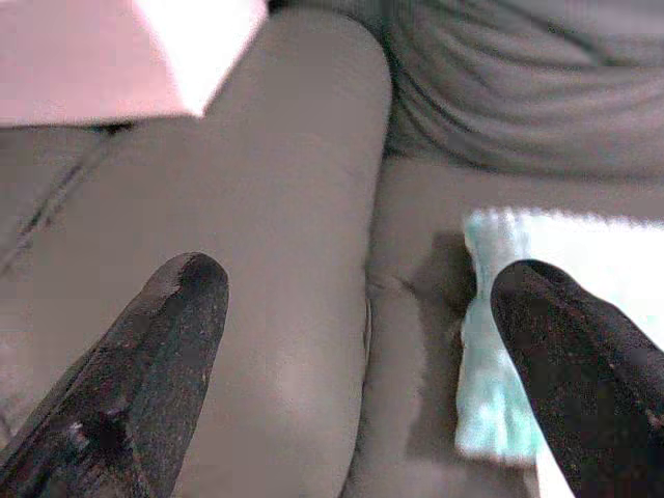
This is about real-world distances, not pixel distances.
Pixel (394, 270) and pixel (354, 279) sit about 3.7 inches from each other.
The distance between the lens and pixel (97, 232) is 11.5 inches.
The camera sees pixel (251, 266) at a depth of 11.4 inches.
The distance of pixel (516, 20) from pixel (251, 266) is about 18.6 inches.
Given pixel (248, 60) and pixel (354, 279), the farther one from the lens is pixel (248, 60).
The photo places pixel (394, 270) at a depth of 17.9 inches.
